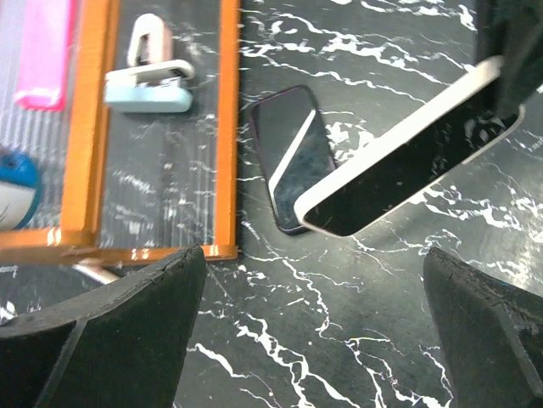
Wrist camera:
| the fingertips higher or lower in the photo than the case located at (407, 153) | lower |
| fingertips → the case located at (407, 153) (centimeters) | 10 |
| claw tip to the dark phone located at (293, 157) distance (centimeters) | 24 |
